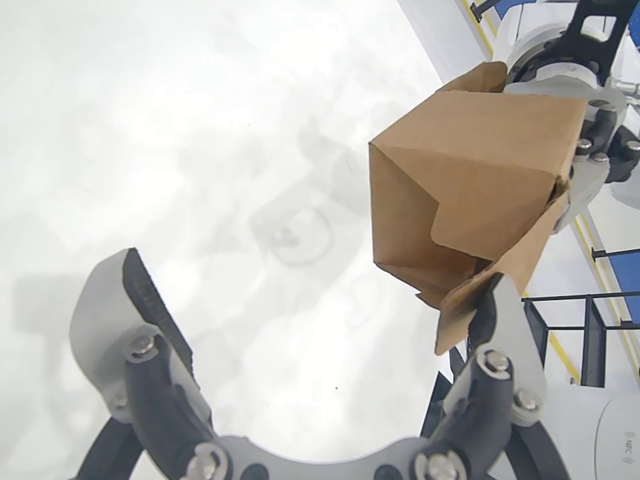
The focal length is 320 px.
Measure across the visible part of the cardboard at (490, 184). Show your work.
Actual size ≈ 11.8 cm
Edge pixels: (380, 267), (583, 116)
Size in pixels = √((583 - 380)² + (267 - 116)²) = 253 px
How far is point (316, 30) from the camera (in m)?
0.38
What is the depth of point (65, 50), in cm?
21.2
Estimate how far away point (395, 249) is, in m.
0.17
